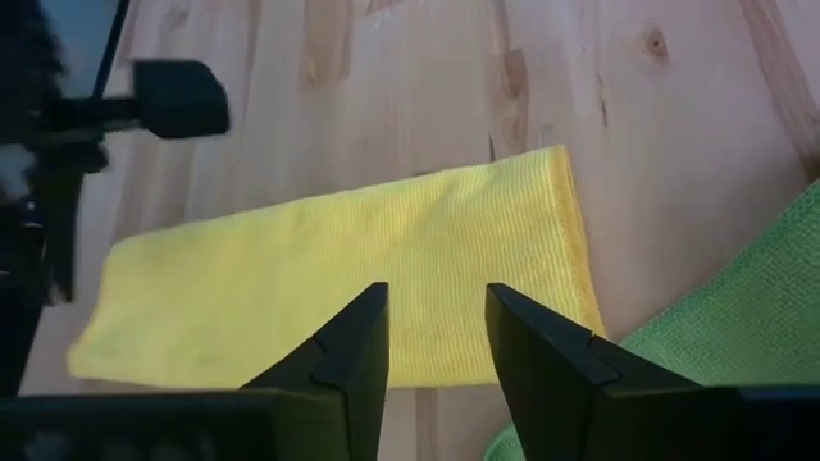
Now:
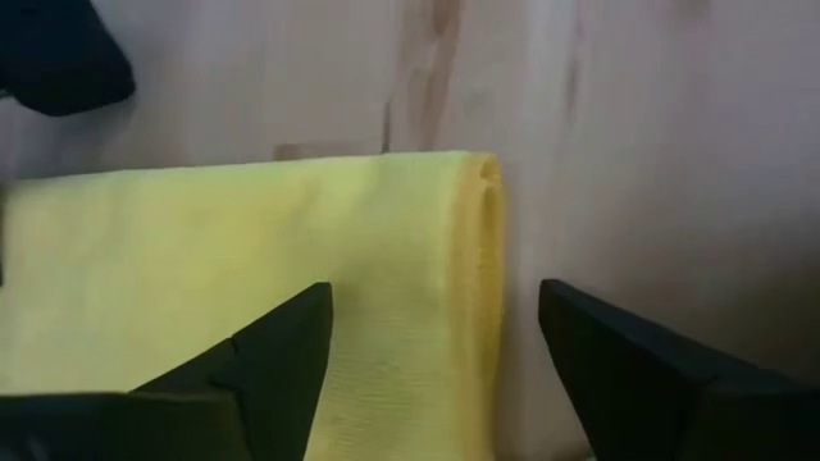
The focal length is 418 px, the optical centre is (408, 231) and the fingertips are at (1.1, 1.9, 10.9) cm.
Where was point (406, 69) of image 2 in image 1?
[498, 118]
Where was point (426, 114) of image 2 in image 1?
[515, 141]
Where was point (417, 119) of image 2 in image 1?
[510, 144]
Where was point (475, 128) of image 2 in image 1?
[550, 143]
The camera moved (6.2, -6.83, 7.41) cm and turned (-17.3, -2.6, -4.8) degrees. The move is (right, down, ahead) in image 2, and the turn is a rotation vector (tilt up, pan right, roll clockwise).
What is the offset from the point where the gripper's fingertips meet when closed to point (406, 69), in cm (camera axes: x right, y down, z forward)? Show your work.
Same point in image 1: (498, 118)
Lens distortion: small
With the camera's turn undone = (498, 118) rotated by (17.3, 2.6, 4.8) degrees = (549, -26)
Disparity in x = 549 - 406 = 143 px
Pixels from centre = 549 - 408 = 141 px
Depth = (focal length * move right - pixels from centre * move ahead) / disparity = (418 * 6.2 - 141 * 7.41) / 143 = (2591.6 - 1044.81) / 143 = 1546.79 / 143 = 10.8 cm
Right of the camera = (x - centre x) * depth / focal length = (406 - 408) * 10.8 / 418 = -0.1 cm
Down from the camera = (y - centre y) * depth / focal length = (69 - 231) * 10.8 / 418 = -4.2 cm
Offset = (right, down, depth) - fingertips = (-0.1, -4.2, 10.8) - (1.1, 1.9, 10.9) = (-1.2, -6.1, -0.1) cm
Between the fingers? no
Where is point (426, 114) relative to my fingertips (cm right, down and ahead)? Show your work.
Same point in image 1: (515, 141)
Lens distortion: small
With the camera's turn undone = (515, 141) rotated by (17.3, 2.6, 4.8) degrees = (564, 5)
Disparity in x = 564 - 426 = 138 px
Pixels from centre = 564 - 408 = 156 px
Depth = (focal length * move right - pixels from centre * move ahead) / disparity = (418 * 6.2 - 156 * 7.41) / 138 = (2591.6 - 1155.96) / 138 = 1435.64 / 138 = 10.4 cm
Right of the camera = (x - centre x) * depth / focal length = (426 - 408) * 10.4 / 418 = 0.4 cm
Down from the camera = (y - centre y) * depth / focal length = (114 - 231) * 10.4 / 418 = -2.9 cm
Offset = (right, down, depth) - fingertips = (0.4, -2.9, 10.4) - (1.1, 1.9, 10.9) = (-0.7, -4.8, -0.5) cm
Between the fingers? no
